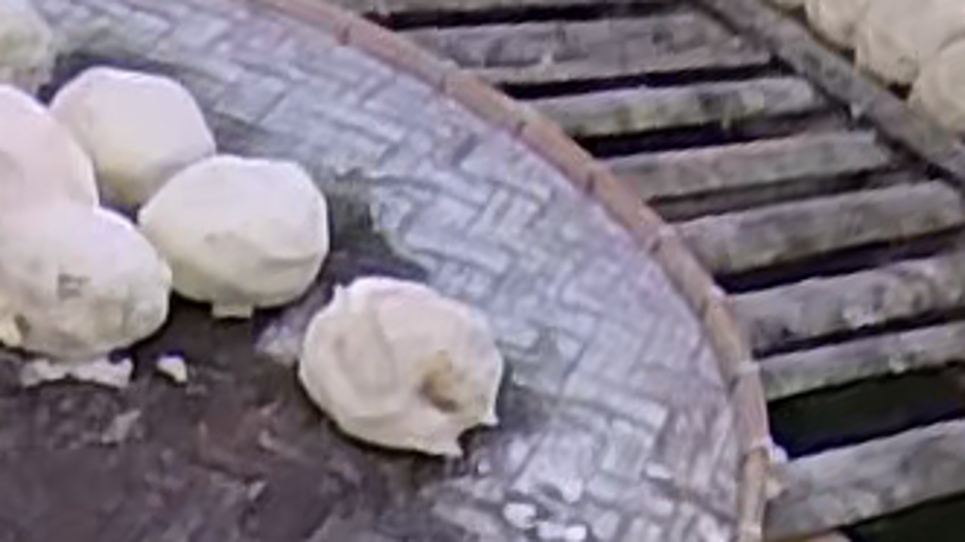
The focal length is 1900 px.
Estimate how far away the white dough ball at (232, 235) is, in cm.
85.9
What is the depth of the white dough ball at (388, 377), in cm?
80.5
